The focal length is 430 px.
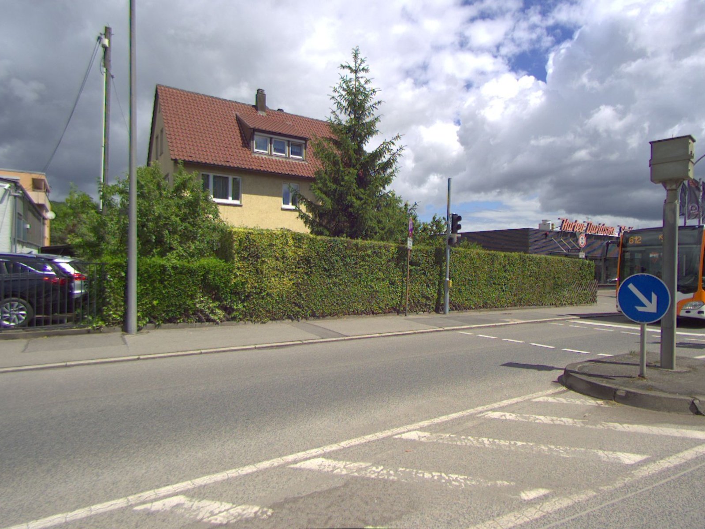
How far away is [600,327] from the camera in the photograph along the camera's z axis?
11206mm

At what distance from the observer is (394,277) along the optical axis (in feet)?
42.8

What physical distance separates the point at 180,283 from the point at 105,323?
162 centimetres

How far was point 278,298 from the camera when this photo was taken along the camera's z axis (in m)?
10.9

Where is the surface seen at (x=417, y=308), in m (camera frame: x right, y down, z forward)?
(2.05, 1.35, 13.65)

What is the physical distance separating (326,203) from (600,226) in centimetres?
2887

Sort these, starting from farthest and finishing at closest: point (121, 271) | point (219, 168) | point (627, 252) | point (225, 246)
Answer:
point (219, 168) → point (627, 252) → point (225, 246) → point (121, 271)

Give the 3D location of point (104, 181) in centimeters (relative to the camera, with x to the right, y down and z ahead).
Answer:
(-574, -184, 1011)

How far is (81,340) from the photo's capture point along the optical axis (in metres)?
7.84

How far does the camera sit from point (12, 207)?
24515mm

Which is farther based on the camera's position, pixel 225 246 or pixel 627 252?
pixel 627 252

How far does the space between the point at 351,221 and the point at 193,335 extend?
8.50m

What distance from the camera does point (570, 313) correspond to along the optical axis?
1458cm

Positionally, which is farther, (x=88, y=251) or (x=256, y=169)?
(x=256, y=169)

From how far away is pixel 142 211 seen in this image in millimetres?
9622

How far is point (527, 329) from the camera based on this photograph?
35.3ft

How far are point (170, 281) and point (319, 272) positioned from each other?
145 inches

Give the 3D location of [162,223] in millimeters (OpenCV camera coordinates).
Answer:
(-4275, -882, 9819)

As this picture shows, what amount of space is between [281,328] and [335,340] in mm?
1547

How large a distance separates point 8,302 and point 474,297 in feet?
42.4

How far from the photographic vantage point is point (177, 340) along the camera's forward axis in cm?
843

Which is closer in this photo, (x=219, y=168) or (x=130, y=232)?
(x=130, y=232)

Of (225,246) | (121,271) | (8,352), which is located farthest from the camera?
(225,246)
